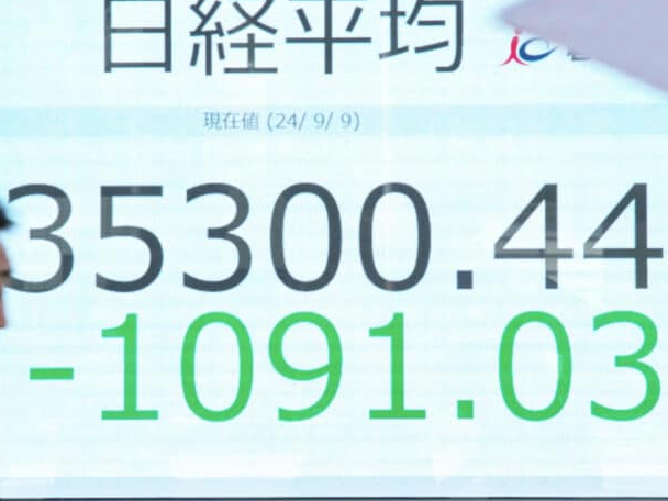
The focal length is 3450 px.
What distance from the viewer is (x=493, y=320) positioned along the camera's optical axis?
28.7 ft

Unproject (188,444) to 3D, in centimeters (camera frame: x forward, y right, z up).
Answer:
(876, -37, -49)

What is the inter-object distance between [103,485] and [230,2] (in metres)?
1.27

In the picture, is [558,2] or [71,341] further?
[71,341]

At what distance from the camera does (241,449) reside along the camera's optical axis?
28.7ft

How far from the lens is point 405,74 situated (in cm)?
879

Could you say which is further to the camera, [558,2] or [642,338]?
[642,338]

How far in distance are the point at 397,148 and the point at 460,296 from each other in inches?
16.1

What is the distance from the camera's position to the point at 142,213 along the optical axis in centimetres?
880

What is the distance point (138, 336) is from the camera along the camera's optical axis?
881cm

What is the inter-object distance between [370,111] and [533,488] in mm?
1042

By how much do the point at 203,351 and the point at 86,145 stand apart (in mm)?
604

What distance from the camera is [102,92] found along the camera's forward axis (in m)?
8.80

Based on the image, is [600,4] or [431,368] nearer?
[600,4]

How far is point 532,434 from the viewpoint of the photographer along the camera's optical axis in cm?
873

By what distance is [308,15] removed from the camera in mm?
8815

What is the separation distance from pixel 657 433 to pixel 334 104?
1.17 metres

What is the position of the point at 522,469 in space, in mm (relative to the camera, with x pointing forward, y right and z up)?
(8717, 476, -554)

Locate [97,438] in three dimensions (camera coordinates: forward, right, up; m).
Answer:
(8.76, -0.60, -0.48)

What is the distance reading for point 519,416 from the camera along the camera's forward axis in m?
8.74

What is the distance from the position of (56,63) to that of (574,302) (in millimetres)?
1454
